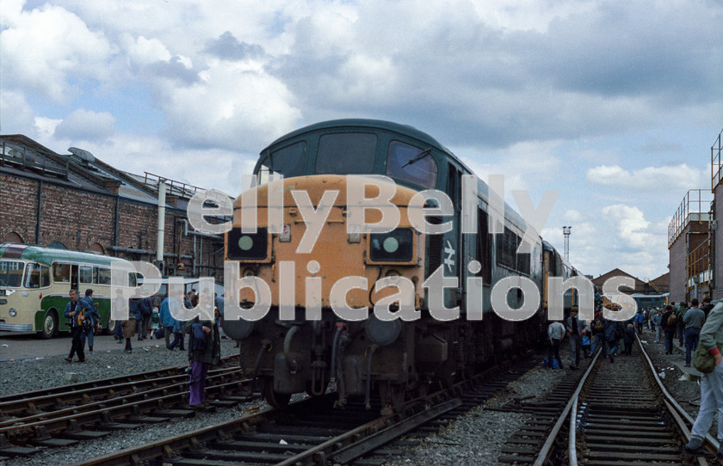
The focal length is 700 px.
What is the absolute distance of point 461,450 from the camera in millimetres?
7477

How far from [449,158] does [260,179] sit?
8.34ft

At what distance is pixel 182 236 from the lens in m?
39.4

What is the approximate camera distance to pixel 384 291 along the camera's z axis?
755 centimetres

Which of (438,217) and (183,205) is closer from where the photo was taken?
(438,217)

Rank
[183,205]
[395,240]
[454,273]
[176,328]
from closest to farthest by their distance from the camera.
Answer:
1. [395,240]
2. [454,273]
3. [176,328]
4. [183,205]

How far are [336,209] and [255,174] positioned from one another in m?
1.88

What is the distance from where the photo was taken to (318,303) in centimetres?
775

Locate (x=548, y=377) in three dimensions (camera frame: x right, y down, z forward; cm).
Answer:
(413, 320, 1534)

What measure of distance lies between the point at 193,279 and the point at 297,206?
79.9 ft

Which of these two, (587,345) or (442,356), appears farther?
(587,345)

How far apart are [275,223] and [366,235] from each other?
3.64ft

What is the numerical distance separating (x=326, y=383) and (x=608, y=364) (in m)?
13.9

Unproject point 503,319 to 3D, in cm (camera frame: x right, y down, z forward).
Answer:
(286, 175, 1404)

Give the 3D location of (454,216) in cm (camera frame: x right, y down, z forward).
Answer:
(125, -22, 927)

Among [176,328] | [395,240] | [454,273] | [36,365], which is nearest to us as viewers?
[395,240]

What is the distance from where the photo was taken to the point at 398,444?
7.50 metres

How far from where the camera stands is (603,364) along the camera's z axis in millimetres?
19266

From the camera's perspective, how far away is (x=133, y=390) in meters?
11.4

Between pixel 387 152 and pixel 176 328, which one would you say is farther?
pixel 176 328

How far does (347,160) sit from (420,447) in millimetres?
3512

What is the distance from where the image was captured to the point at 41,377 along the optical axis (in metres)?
13.2

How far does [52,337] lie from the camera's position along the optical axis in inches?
955
